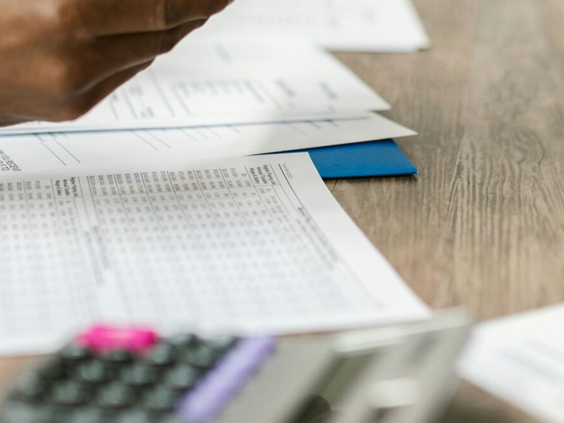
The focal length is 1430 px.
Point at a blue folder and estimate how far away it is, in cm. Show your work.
Pixel: (360, 160)
Endpoints: (307, 153), (417, 168)
Span in pixels = √((417 − 307)² + (168 − 153)²) = 111 px
Actual span ≈ 5.2 cm
Distance from the camera = focal length × actual span / span in pixels = 1430 × 5.2 / 111 = 67.0 cm
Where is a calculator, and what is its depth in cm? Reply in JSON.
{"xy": [210, 419], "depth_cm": 41.8}
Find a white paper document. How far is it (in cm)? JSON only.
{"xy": [47, 265], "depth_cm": 54.9}
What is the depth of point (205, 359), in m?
0.440
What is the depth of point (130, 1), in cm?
59.8
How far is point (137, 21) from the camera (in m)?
0.602
